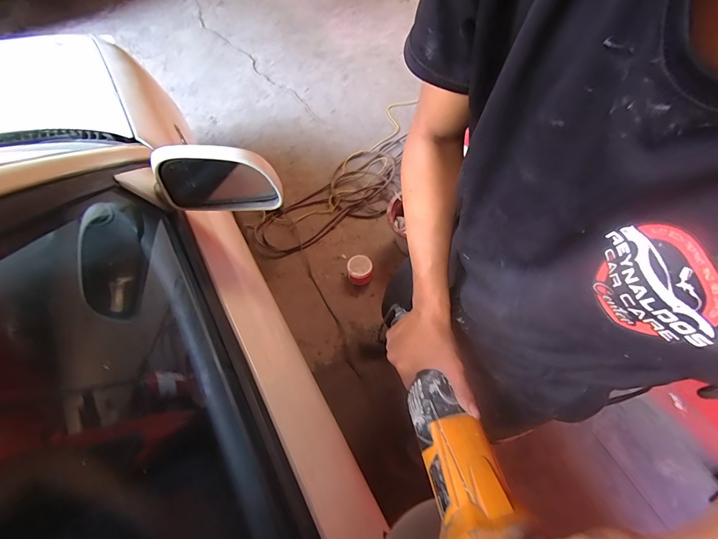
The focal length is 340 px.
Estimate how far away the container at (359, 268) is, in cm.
144.4
